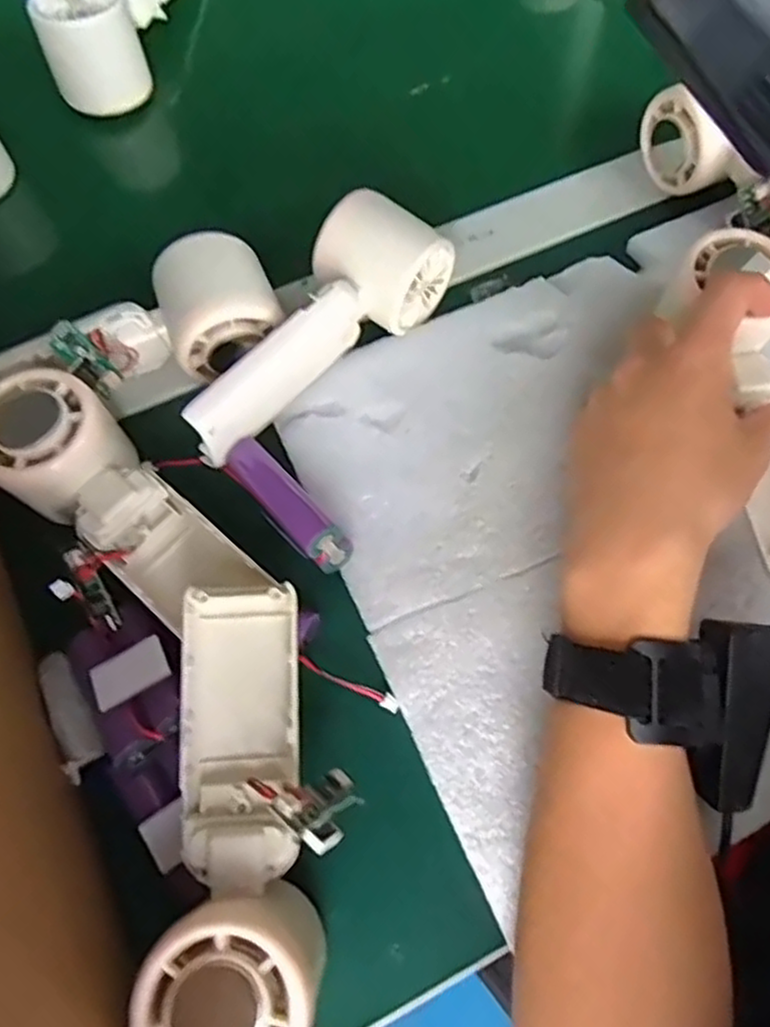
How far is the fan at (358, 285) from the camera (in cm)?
34.5
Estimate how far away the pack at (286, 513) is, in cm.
32.3
